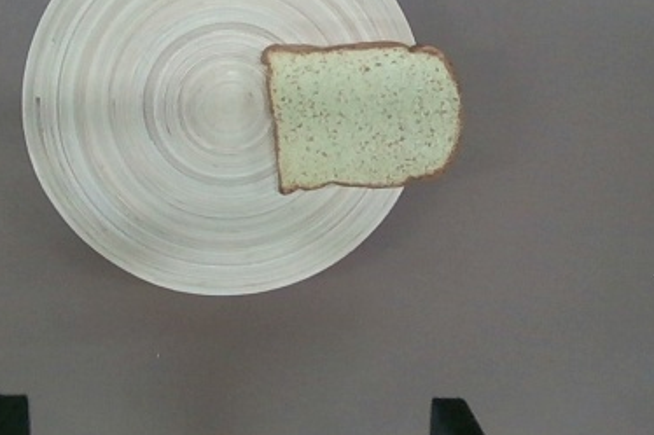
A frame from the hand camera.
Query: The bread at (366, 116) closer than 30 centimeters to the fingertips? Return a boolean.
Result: False
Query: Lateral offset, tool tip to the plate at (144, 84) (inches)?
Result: 3.6 inches left.
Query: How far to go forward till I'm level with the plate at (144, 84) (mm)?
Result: Still 366 millimeters.
